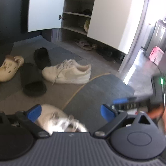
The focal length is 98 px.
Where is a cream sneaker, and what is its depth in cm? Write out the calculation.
Location: (68, 73)
Opposite edges: (41, 70), (91, 72)
Apparent size = √((91 − 41)² + (72 − 70)²) = 50 px
Real size ≈ 28.4 cm
Distance from the camera = focal length × real size ÷ apparent size = 98 × 28.4 ÷ 50 = 55.7 cm
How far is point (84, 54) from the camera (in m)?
0.915
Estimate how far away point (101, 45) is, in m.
1.033
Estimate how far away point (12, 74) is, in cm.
50.9
